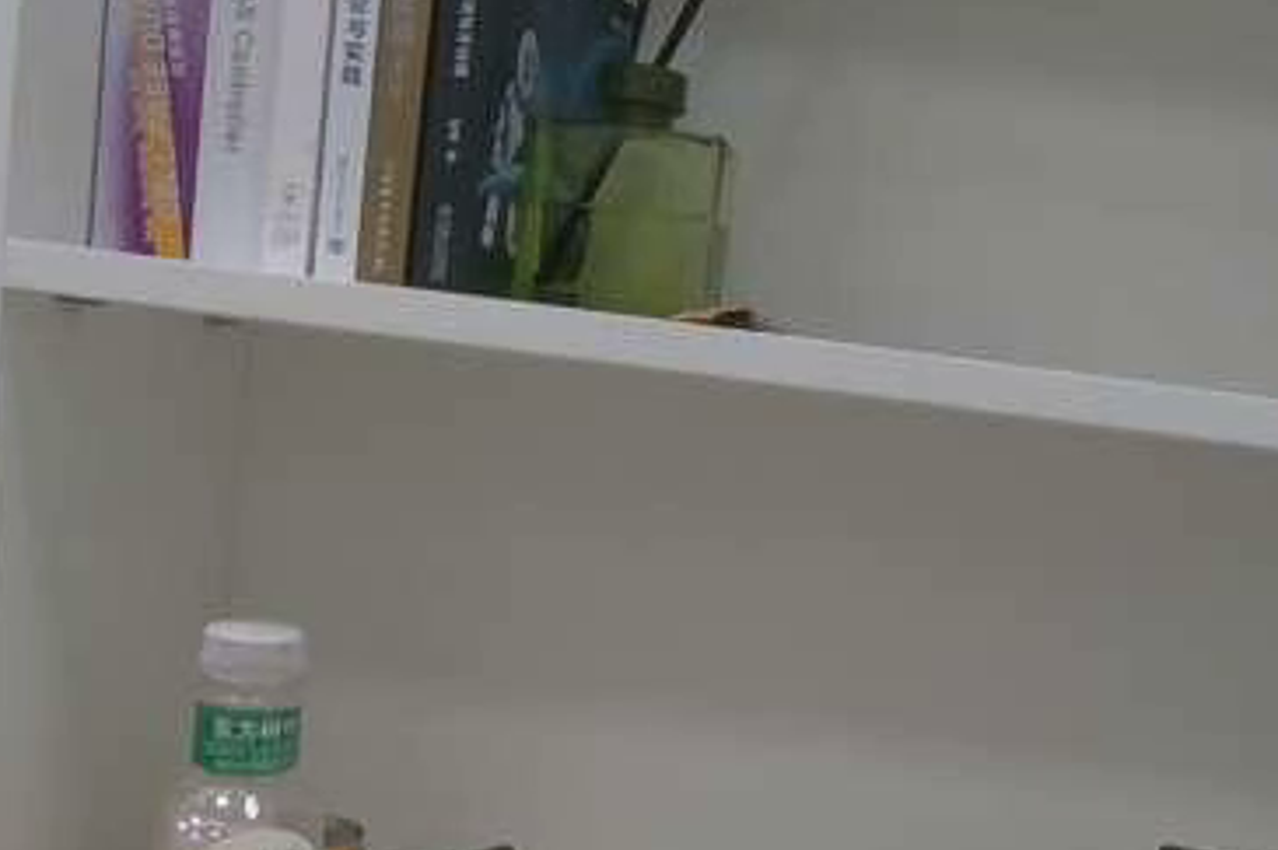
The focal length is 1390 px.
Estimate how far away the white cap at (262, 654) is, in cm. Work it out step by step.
Physical size: about 4.0 cm
Edges: (201, 654), (306, 654)
Size in pixels = 306 - 201 = 105 px
Distance = focal length * physical size / size in pixels = 1390 * 4.0 / 105 = 53.0 cm
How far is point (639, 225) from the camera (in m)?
0.620
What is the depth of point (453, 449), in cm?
76.1
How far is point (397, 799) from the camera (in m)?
0.781
